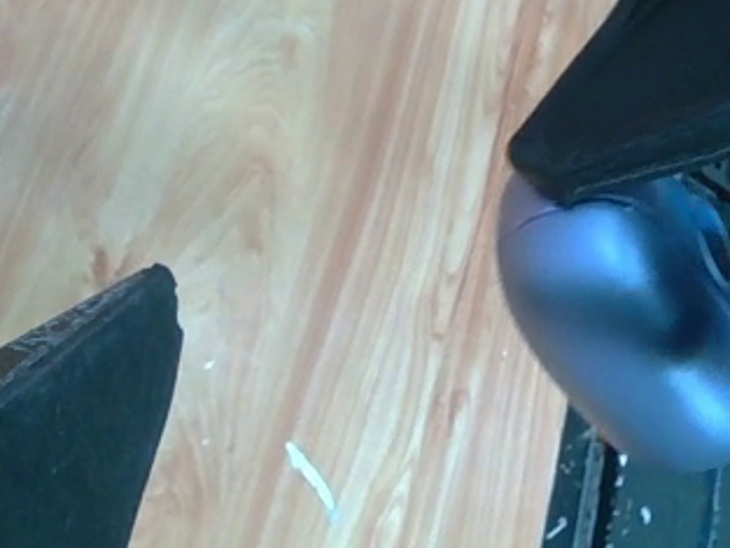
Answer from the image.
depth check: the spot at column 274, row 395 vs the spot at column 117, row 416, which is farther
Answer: The spot at column 274, row 395
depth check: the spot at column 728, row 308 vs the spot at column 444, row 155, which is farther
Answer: The spot at column 444, row 155
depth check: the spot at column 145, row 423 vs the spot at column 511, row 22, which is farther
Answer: The spot at column 511, row 22
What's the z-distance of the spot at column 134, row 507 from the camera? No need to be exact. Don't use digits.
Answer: Fourteen centimetres
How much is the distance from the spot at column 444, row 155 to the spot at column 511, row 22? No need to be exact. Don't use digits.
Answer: Eight centimetres
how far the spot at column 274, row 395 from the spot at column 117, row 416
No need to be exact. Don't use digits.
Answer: Twenty-three centimetres
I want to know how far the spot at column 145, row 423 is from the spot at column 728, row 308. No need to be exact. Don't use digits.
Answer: Nine centimetres
